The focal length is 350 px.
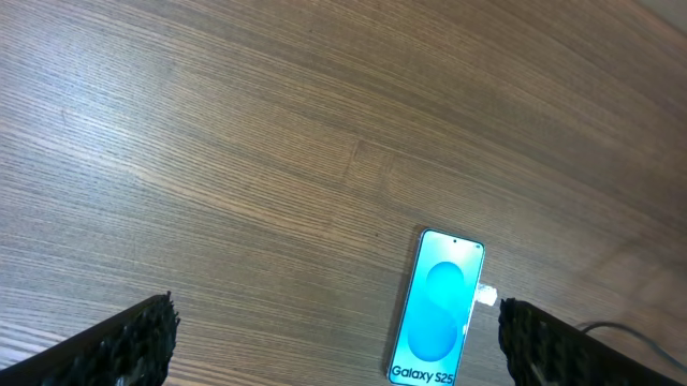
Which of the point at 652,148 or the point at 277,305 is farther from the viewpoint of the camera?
the point at 652,148

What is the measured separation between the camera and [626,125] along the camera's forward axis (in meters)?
0.408

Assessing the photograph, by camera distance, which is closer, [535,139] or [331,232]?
[331,232]

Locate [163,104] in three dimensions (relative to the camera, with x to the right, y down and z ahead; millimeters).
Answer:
(-145, -72, 277)

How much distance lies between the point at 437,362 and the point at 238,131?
27.8 cm

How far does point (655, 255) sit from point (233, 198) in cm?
48.9

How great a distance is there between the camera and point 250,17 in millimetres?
298

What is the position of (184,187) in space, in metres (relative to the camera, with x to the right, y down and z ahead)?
(-0.129, -0.006, 0.279)

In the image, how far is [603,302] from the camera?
39.2cm

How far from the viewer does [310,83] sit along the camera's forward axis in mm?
310

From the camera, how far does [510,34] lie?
367 millimetres

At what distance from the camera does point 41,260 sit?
0.252 metres

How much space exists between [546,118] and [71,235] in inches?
17.96

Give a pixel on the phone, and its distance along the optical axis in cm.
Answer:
(439, 314), 32.8 cm

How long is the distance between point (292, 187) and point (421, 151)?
12.9 cm

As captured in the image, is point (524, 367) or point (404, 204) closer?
point (524, 367)

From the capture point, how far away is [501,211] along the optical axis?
35.9cm

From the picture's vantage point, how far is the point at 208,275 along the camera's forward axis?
0.927 feet
